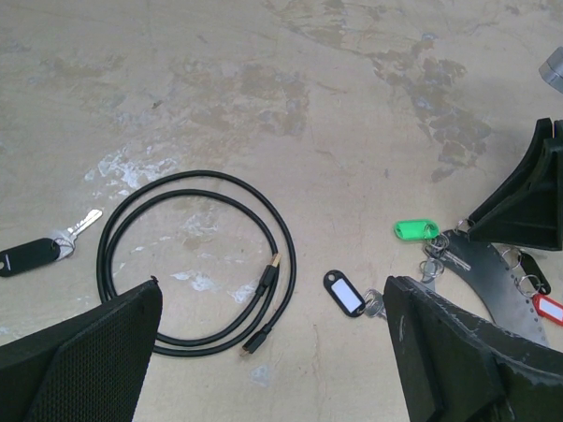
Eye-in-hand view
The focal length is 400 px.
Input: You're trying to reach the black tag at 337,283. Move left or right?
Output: right
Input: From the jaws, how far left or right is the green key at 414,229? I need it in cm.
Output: right 12.3
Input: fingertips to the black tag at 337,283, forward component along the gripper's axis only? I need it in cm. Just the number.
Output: 11.9
